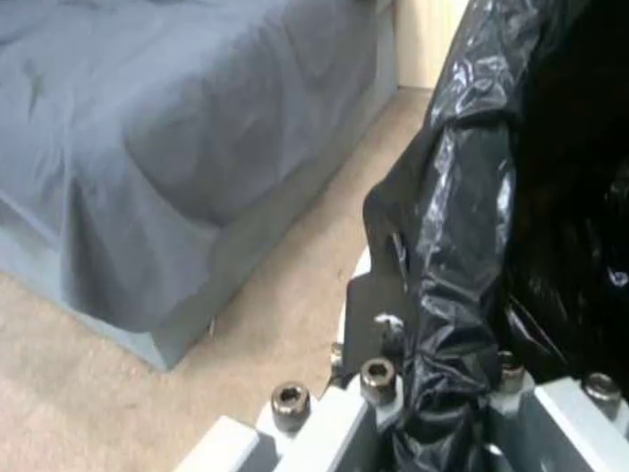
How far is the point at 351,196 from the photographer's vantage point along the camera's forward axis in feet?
2.742

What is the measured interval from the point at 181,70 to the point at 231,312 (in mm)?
284

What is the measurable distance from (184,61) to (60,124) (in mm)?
150

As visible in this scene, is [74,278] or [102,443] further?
[102,443]

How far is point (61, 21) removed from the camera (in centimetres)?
86.4

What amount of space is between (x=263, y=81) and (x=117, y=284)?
0.280 meters

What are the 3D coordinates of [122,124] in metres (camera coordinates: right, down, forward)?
(-0.203, -0.089, 0.496)

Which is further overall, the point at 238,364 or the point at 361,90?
the point at 361,90

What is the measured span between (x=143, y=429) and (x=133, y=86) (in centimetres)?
32.4

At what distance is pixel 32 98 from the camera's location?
57.3 cm

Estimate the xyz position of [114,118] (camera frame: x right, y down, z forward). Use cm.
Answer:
(-21.2, -9.4, 49.9)

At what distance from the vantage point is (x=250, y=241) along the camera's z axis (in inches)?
28.79

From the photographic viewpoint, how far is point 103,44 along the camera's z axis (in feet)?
2.306

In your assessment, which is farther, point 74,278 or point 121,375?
point 121,375

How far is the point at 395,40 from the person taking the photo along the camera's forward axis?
1024 millimetres

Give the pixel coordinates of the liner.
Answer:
(624, 151)

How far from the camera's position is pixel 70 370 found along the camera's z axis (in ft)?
2.317

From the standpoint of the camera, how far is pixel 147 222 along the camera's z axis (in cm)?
50.6
